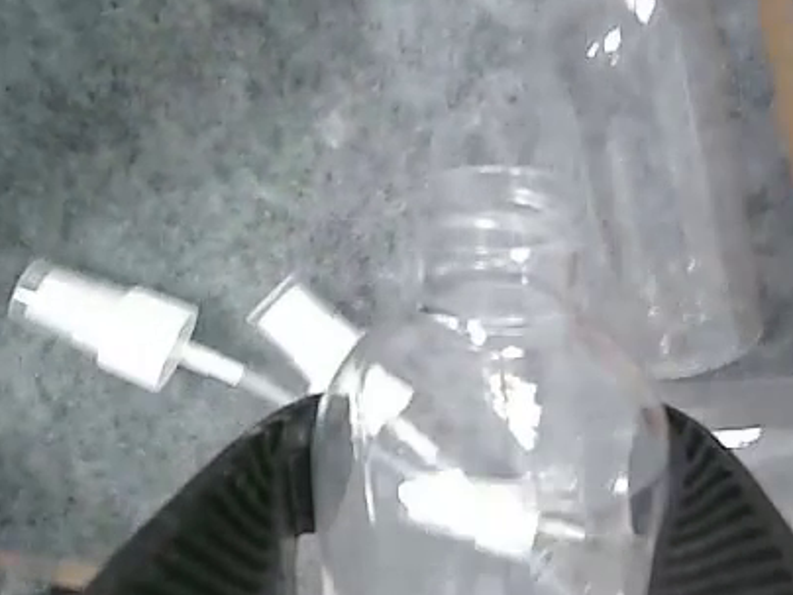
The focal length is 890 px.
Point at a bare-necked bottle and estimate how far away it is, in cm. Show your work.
Position in the image: (479, 448)
Endpoints: (315, 461), (666, 461)
Size in pixels = 666 - 315 = 351 px
True size: about 4.9 cm
Depth = focal length * true size / size in pixels = 890 * 4.9 / 351 = 12.4 cm
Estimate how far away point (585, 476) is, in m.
0.12
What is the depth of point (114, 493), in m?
0.26
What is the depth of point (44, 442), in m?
0.25
